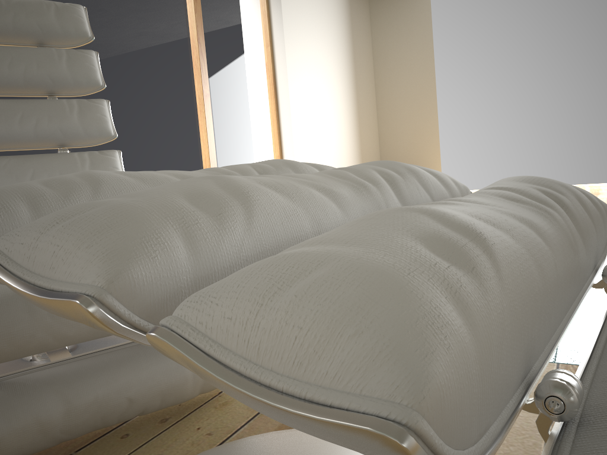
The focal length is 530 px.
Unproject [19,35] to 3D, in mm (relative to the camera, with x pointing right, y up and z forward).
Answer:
(-787, 489, 1459)

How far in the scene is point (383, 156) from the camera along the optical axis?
6.43 m

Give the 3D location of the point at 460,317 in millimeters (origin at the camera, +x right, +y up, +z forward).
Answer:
(62, -42, 208)

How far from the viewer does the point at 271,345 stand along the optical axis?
0.19 m

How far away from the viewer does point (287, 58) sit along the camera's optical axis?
4574 millimetres

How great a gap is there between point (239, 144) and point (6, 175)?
292cm

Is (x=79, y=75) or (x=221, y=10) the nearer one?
(x=79, y=75)

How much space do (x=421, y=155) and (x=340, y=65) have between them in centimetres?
149

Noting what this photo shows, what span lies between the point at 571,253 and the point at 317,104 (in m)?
4.77

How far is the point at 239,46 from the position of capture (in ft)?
13.8

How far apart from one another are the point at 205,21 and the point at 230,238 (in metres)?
3.86

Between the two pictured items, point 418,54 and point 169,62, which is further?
point 418,54

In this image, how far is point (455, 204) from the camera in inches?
13.5

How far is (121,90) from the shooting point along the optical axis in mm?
3140

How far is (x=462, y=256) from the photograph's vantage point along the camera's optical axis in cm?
24

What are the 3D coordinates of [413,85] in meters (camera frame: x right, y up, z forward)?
(1.29, 1.49, 6.15)

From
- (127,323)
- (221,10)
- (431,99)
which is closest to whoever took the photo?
(127,323)

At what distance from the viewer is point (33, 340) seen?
2.49ft

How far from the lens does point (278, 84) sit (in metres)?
4.62

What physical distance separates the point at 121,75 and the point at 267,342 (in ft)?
10.7

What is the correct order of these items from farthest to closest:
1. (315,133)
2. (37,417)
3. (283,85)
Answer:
(315,133) → (283,85) → (37,417)

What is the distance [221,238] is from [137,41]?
3.29 metres

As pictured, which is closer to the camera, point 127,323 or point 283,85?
point 127,323
